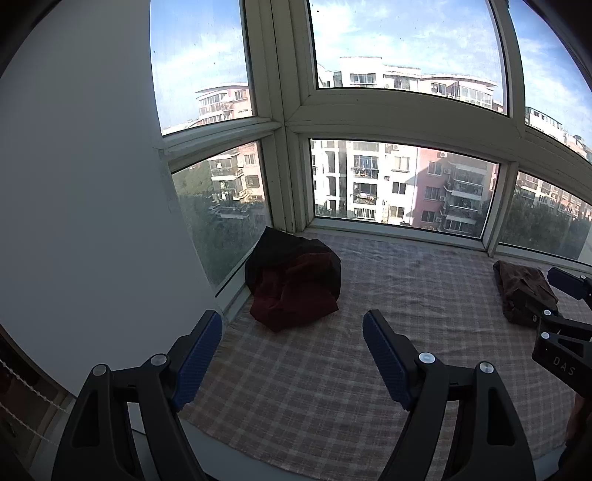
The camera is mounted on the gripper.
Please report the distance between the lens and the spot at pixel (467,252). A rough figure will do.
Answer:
590mm
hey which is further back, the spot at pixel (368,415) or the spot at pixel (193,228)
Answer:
the spot at pixel (193,228)
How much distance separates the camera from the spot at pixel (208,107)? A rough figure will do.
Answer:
378mm
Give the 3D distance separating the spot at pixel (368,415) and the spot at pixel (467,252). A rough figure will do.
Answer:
607mm
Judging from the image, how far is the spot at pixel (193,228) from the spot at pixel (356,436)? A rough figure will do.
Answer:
476mm
